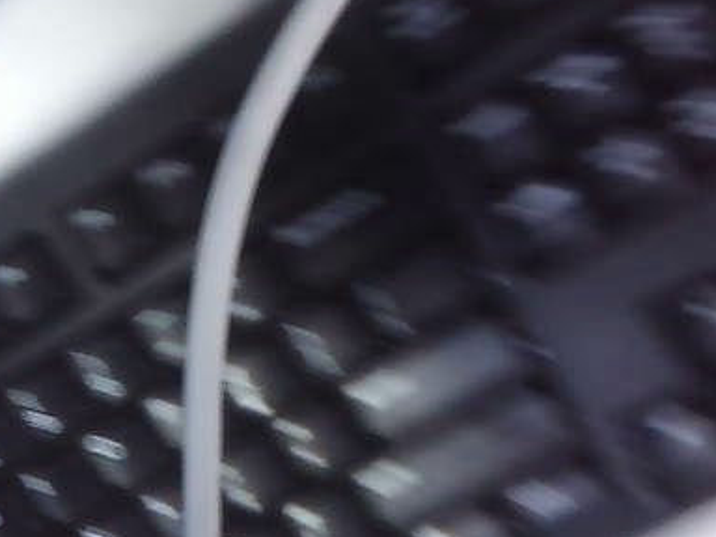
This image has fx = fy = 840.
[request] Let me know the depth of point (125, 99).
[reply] roughly 195 millimeters
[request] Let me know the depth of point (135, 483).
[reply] roughly 201 millimeters
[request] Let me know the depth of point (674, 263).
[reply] roughly 181 millimeters
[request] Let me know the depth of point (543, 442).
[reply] roughly 191 millimeters
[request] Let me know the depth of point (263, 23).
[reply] roughly 176 millimeters
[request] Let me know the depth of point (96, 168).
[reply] roughly 184 millimeters
